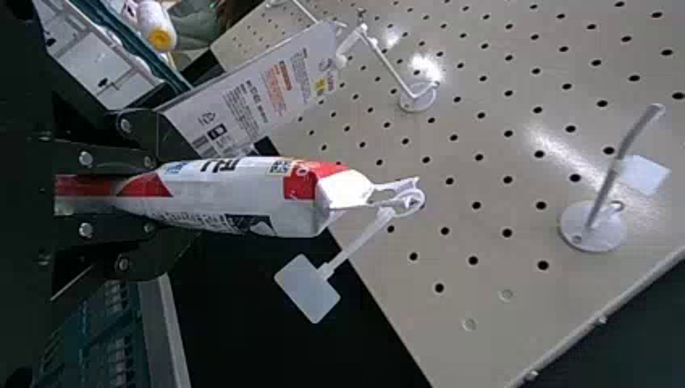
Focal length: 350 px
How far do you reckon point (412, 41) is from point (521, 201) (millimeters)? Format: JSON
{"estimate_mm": 214}

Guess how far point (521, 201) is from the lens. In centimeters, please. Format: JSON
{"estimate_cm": 24.0}

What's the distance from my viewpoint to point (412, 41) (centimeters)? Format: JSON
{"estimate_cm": 36.7}

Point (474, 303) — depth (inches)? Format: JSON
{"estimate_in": 8.7}

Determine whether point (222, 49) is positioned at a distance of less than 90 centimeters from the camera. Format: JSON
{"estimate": true}

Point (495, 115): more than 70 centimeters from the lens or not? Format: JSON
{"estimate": false}

